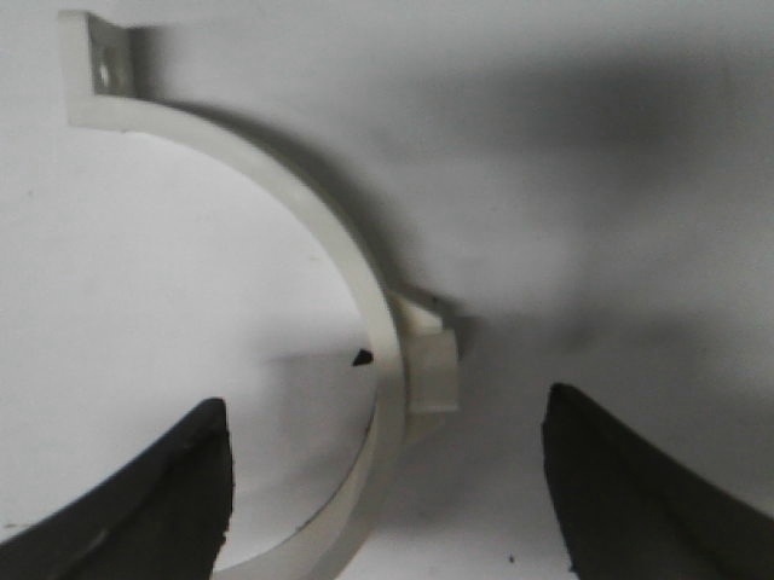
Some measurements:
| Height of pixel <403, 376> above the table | 19 millimeters |
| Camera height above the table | 140 millimeters |
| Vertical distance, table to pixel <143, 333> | 0 millimeters |
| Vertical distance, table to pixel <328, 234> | 20 millimeters |
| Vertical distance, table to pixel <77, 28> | 19 millimeters |
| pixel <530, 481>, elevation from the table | 0 millimeters |
